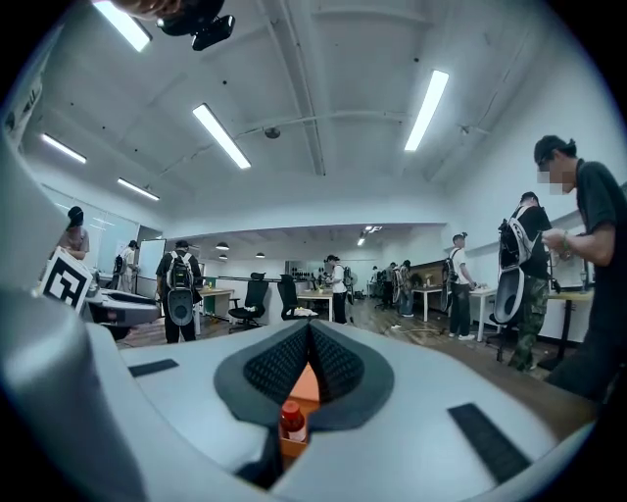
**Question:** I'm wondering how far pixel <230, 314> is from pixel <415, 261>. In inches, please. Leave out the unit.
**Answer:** 205.8

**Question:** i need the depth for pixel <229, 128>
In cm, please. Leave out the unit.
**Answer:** 206.7

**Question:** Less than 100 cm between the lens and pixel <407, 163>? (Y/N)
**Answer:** N

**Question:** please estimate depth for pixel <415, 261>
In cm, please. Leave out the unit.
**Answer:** 422.2

